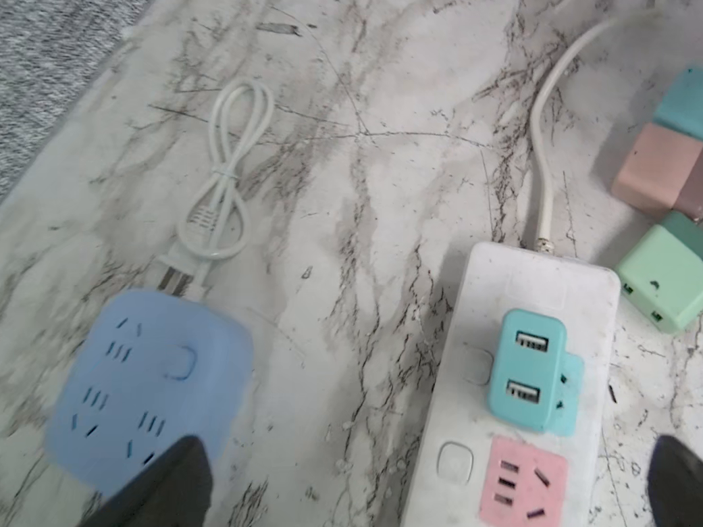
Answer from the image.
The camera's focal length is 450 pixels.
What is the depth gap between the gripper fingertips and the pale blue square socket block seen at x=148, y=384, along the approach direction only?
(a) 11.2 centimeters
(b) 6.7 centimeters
a
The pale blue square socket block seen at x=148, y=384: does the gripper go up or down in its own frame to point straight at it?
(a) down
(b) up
a
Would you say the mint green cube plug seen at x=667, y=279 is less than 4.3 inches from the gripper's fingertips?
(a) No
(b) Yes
a
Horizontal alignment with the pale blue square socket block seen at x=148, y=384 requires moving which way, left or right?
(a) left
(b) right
a
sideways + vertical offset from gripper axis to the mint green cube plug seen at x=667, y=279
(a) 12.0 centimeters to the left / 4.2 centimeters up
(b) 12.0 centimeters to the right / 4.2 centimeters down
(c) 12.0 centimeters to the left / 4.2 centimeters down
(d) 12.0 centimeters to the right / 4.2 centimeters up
b
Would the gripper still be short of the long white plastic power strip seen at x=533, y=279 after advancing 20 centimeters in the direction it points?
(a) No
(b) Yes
a
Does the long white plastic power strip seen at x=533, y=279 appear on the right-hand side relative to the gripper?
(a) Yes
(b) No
a
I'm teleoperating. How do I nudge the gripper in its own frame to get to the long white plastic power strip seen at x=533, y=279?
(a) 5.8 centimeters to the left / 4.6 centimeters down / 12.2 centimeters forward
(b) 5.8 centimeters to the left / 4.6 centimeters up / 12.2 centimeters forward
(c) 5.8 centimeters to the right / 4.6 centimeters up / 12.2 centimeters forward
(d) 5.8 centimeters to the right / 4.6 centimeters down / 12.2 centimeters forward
d
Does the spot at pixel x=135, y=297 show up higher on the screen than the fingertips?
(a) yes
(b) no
a
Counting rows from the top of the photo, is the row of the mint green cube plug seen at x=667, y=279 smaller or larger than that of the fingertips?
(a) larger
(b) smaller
b
